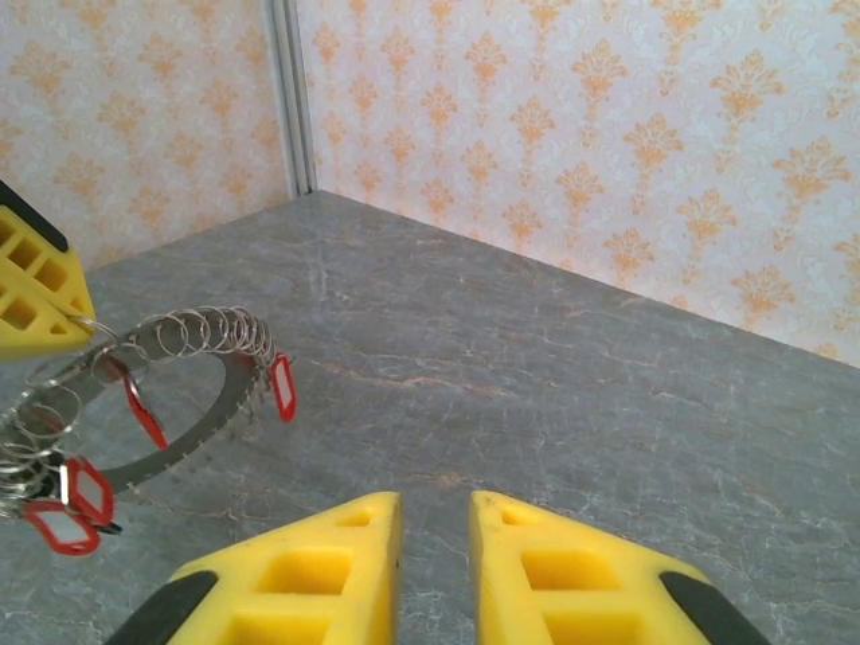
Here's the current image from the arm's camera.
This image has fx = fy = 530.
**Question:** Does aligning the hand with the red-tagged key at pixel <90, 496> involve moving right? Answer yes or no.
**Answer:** no

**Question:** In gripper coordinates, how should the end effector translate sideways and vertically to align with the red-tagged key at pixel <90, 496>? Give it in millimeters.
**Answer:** In gripper coordinates, pointing the fingers straight at the red-tagged key at pixel <90, 496> calls for a shift of 164 millimeters to the left and 112 millimeters down.

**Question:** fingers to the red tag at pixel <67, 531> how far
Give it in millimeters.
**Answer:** Around 246 millimeters to the red tag at pixel <67, 531>.

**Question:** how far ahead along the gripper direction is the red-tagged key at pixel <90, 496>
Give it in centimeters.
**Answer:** About 11.6 centimeters.

